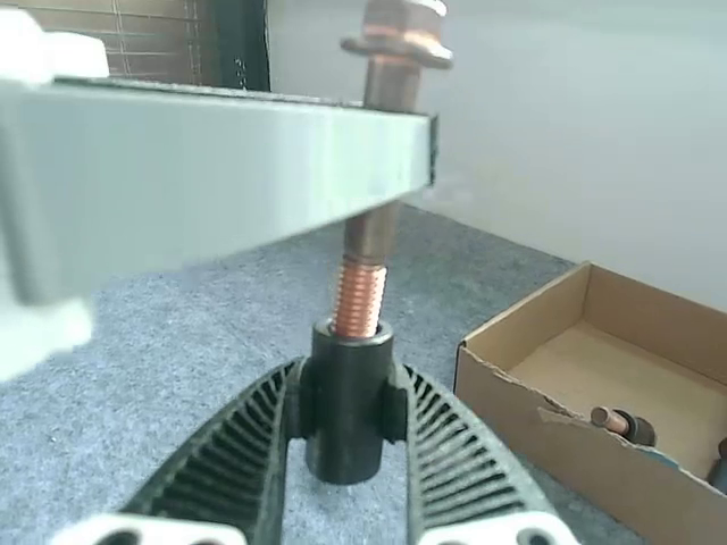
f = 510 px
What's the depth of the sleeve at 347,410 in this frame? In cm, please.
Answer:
11.1
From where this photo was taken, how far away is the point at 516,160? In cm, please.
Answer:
51.2
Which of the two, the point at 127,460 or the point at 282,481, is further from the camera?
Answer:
point at 127,460
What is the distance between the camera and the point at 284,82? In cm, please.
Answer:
73.7
